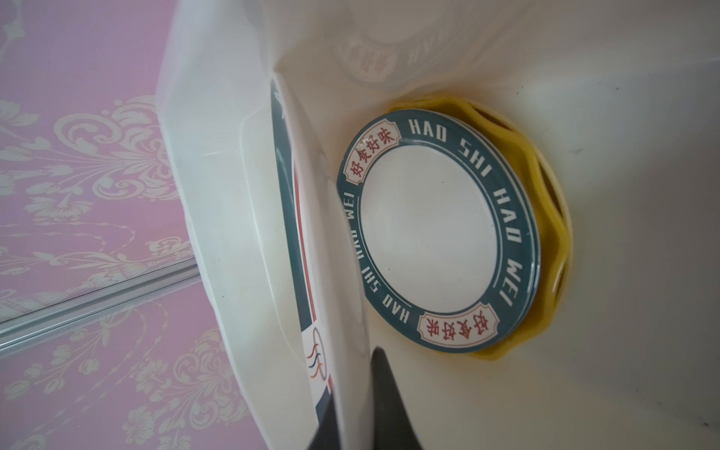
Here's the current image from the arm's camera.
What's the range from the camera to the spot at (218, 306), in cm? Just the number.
22.1
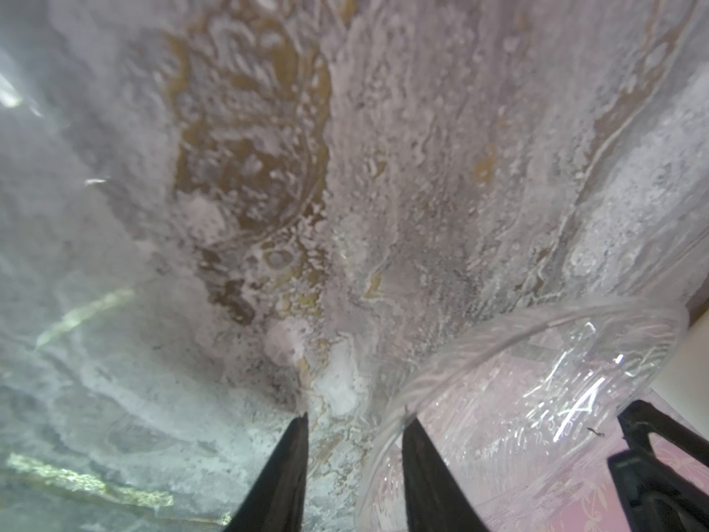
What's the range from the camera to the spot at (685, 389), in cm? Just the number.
20.3
